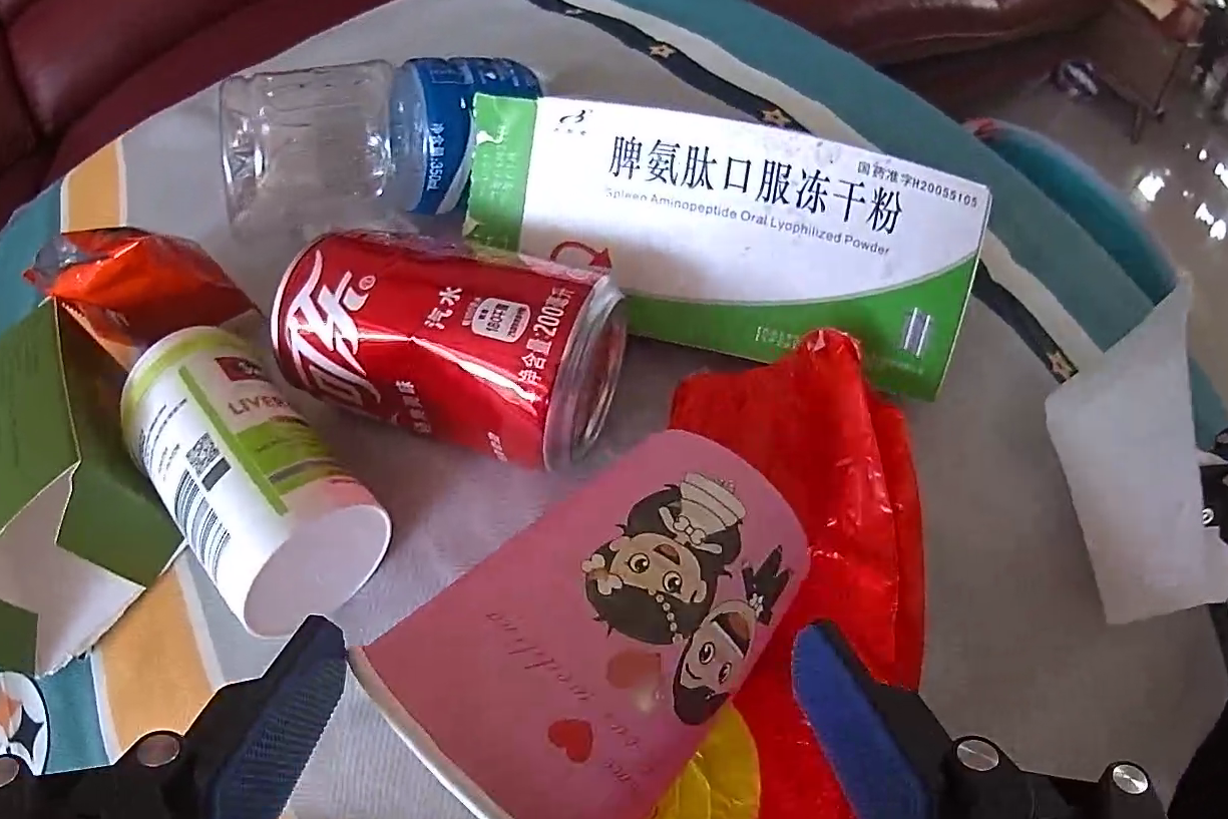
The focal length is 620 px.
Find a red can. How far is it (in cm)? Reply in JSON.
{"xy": [490, 352], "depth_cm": 14.4}
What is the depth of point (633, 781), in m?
0.092
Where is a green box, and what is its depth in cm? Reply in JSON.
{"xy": [39, 523], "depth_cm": 12.7}
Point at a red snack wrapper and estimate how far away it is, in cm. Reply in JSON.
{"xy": [133, 284], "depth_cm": 16.2}
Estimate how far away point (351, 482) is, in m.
0.151
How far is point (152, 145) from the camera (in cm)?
31.3
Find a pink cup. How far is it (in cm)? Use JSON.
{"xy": [557, 687], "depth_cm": 9.5}
